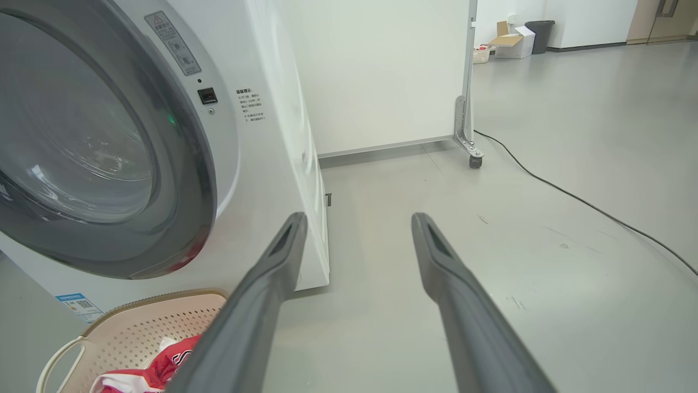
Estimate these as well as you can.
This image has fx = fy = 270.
1. Tell me the distance between the camera and the washing machine at (262,179).
42.3 centimetres
2. Tell me the distance between the camera and the blue label at (76,305).
54.0 centimetres
3. Tell me the distance between the camera and the spot at pixel (424,153).
112.1 centimetres
